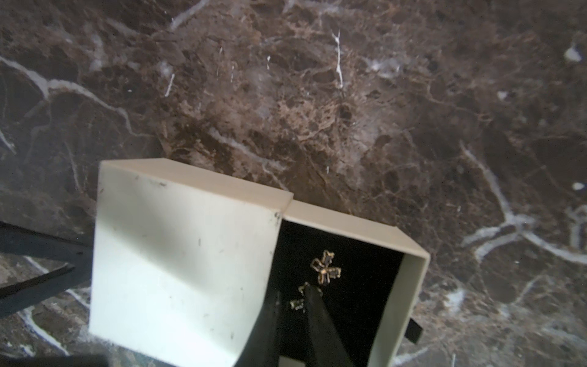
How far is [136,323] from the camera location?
0.092m

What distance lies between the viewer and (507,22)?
0.095 m

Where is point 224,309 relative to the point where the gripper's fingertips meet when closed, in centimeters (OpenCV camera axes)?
(-2.9, -0.1, -0.9)

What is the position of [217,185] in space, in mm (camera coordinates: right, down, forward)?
(-35, 1, 94)

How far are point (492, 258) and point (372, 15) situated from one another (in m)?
0.131

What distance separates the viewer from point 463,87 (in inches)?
3.92

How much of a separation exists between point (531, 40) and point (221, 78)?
0.150 m

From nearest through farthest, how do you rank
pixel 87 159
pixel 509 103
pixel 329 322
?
pixel 329 322 → pixel 509 103 → pixel 87 159

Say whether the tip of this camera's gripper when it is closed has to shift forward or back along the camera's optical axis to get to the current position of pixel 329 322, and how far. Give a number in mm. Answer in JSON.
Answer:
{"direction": "back", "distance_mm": 23}

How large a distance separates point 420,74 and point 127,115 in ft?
0.534

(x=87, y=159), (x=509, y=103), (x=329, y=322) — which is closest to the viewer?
(x=329, y=322)

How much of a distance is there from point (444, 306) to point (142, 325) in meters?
0.152

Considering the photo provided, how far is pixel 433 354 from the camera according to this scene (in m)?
0.116

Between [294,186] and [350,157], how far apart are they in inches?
1.32

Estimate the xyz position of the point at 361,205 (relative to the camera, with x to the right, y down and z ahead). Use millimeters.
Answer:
(37, 12, 111)

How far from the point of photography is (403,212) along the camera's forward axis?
109mm

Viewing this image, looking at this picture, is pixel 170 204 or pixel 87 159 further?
pixel 87 159

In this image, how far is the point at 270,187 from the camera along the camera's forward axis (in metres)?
0.114

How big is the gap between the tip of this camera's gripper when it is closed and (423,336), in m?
0.082

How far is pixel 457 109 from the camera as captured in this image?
0.101 metres

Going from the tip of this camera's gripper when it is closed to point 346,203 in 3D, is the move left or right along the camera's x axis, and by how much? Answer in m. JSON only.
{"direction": "right", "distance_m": 0.029}

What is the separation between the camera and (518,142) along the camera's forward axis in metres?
0.100

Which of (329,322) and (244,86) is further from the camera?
(244,86)

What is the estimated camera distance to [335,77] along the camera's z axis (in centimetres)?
10.6

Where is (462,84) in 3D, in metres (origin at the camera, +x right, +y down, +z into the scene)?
(0.083, -0.045, 0.099)

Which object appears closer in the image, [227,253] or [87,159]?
[227,253]

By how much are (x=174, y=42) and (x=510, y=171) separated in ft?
0.611
